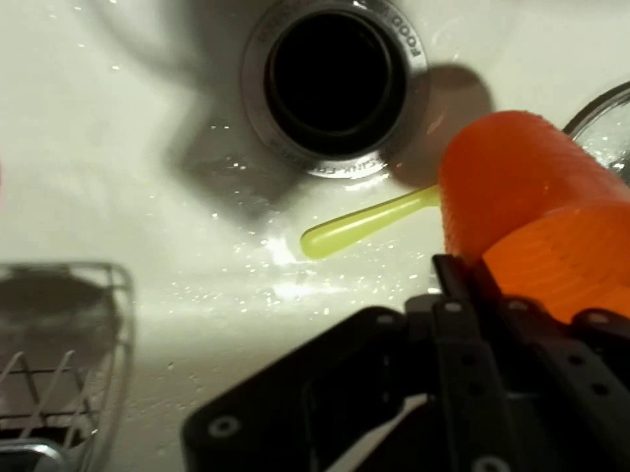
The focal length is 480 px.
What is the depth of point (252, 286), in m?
0.34
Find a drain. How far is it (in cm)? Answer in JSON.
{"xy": [333, 69], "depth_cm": 29.5}
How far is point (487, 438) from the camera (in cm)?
7.4
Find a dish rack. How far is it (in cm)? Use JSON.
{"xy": [36, 316], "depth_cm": 31.7}
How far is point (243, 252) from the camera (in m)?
0.33
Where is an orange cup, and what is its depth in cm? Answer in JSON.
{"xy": [616, 264], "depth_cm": 17.5}
